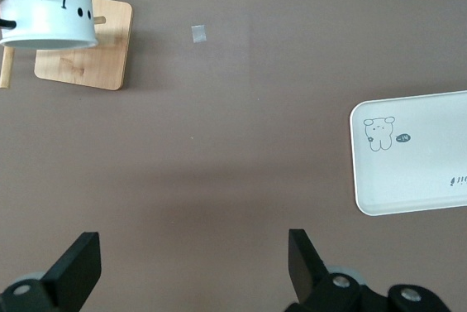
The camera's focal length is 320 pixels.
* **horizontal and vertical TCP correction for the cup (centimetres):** left 15.0, up 15.2
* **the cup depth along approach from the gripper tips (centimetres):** 14.8
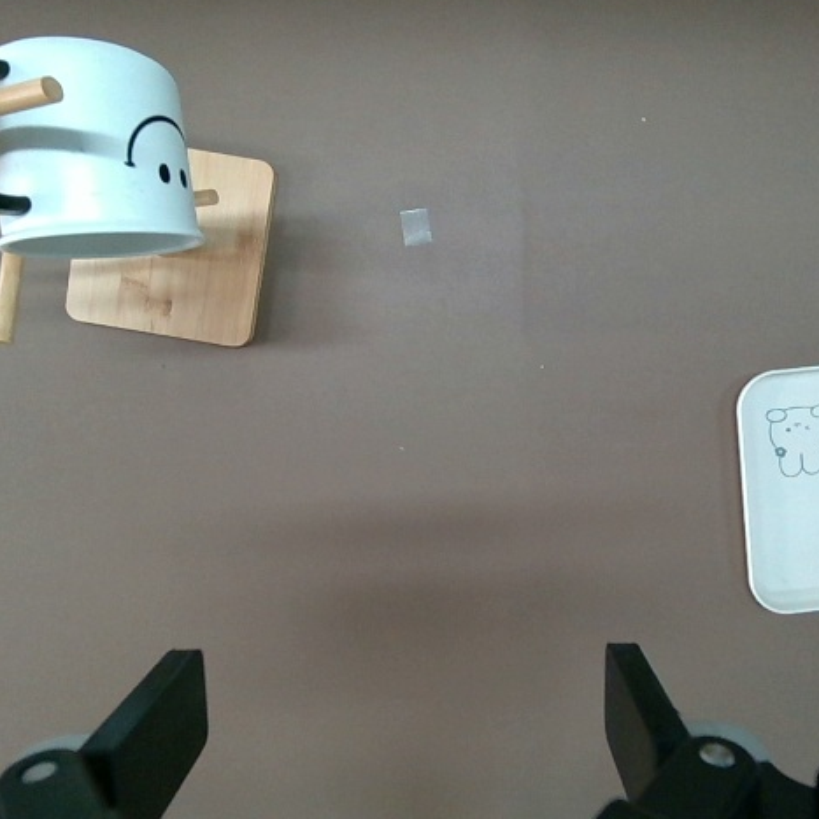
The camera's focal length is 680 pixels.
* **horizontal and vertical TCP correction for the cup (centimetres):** left 14.9, up 15.4
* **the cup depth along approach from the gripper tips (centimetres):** 14.6
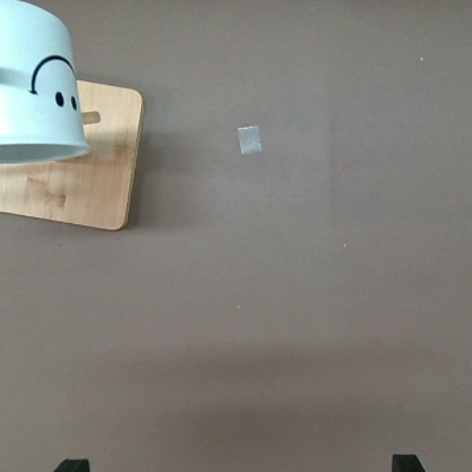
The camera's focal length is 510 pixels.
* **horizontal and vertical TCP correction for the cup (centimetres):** left 14.8, up 15.3
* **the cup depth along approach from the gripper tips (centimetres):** 14.4
